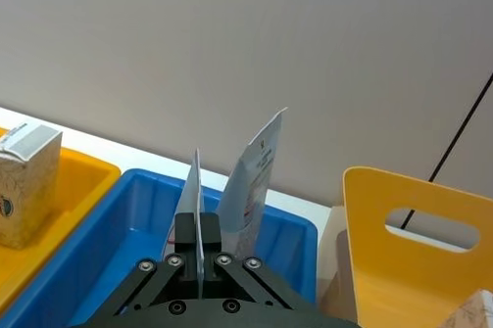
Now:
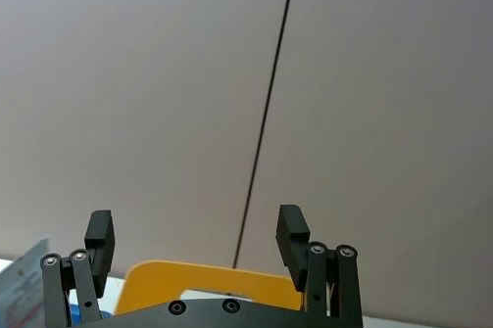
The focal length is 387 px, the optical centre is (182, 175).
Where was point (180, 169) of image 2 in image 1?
[387, 65]
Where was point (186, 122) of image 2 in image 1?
[414, 1]
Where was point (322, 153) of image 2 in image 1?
out of view
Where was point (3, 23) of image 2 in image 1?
out of view
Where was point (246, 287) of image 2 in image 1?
[475, 213]
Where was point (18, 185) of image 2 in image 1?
[183, 69]
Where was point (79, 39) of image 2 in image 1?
out of view
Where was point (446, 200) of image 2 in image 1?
out of view
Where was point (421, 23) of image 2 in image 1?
out of view
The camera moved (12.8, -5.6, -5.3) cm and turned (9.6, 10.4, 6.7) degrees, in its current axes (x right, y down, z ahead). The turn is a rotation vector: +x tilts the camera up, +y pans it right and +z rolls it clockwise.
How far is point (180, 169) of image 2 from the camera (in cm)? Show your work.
Same point in image 1: (387, 65)
Lens distortion: small
Corrected for the turn = (387, 65) rotated by (-9.6, -10.4, -6.7) degrees = (290, 121)
Shift in x = 290 - 180 = 110 px
Pixels from centre = 290 - 182 = 108 px
Depth = (focal length * move right - pixels from centre * move ahead) / shift = (387 * 12.8 - 108 * (-5.3)) / 110 = (4953.6 - (-572.4)) / 110 = 5526 / 110 = 50.2 cm
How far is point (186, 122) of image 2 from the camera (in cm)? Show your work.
Same point in image 1: (414, 1)
Lens distortion: small
Corrected for the turn = (414, 1) rotated by (-9.6, -10.4, -6.7) degrees = (302, 66)
Shift in x = 302 - 186 = 116 px
Pixels from centre = 302 - 182 = 120 px
Depth = (focal length * move right - pixels from centre * move ahead) / shift = (387 * 12.8 - 120 * (-5.3)) / 116 = (4953.6 - (-636)) / 116 = 5589.6 / 116 = 48.2 cm
